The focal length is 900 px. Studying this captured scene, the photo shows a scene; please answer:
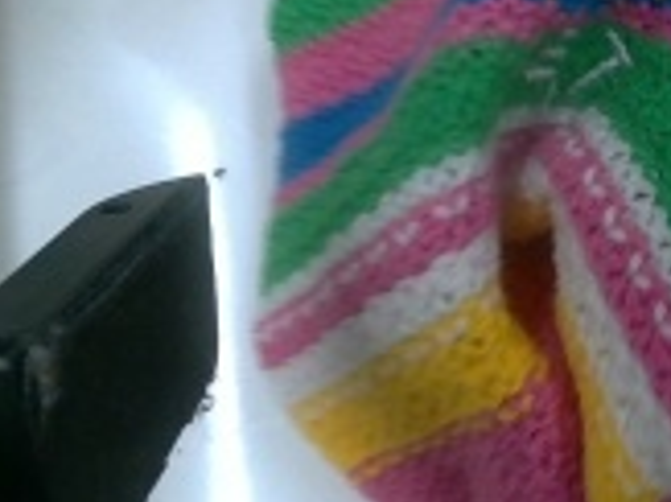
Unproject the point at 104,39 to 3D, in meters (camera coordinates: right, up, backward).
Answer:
(-0.048, 0.045, -0.195)

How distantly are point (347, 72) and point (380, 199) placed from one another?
4.0cm

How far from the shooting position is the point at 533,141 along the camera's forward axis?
0.115 m

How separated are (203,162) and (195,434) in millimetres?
53

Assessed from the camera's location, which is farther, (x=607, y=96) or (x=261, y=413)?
(x=261, y=413)

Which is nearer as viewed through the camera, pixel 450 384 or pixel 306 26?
pixel 450 384

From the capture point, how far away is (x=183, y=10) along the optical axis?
193 mm

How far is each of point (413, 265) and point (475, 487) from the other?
3.2 cm

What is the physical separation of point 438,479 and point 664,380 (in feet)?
0.119

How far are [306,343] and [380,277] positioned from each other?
19 mm

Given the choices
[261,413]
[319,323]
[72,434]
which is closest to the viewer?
[72,434]

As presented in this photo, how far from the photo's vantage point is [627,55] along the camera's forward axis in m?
0.115

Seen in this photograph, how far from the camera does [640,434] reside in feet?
0.347

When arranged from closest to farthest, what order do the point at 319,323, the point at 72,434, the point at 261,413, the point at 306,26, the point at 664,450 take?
1. the point at 72,434
2. the point at 664,450
3. the point at 319,323
4. the point at 306,26
5. the point at 261,413

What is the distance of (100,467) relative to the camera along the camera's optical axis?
0.259 feet

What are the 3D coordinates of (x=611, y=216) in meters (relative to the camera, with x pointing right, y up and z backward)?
(0.035, 0.004, -0.109)

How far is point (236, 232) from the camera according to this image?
0.183 m

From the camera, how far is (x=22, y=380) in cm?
6.8

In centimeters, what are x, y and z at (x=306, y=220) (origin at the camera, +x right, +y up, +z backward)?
(-0.4, 0.5, -13.1)

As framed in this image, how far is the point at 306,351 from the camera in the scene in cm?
13.0

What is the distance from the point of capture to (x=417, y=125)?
0.112m

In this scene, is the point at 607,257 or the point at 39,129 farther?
the point at 39,129

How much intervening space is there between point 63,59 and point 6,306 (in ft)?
0.432
